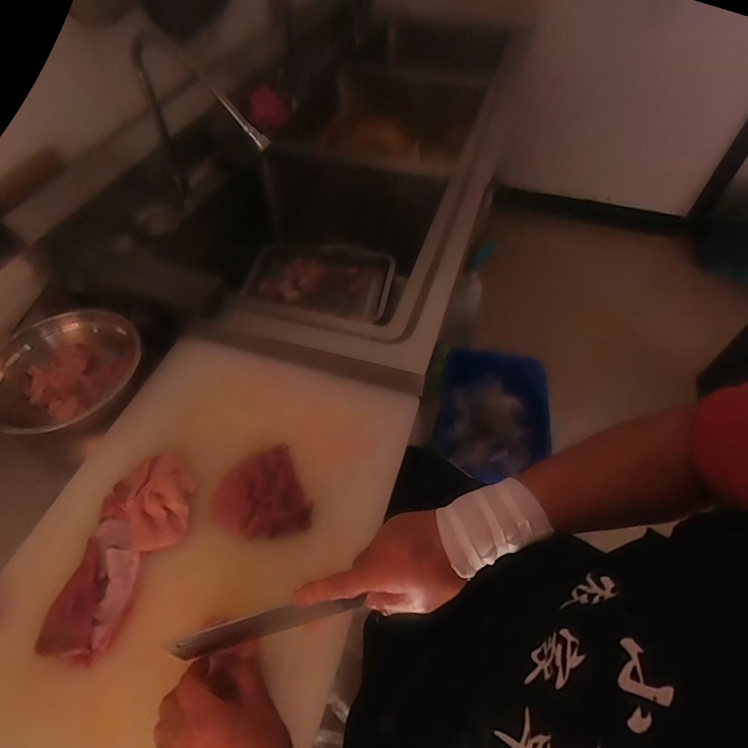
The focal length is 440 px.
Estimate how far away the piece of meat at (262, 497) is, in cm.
53.3
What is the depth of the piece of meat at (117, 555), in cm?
50.1
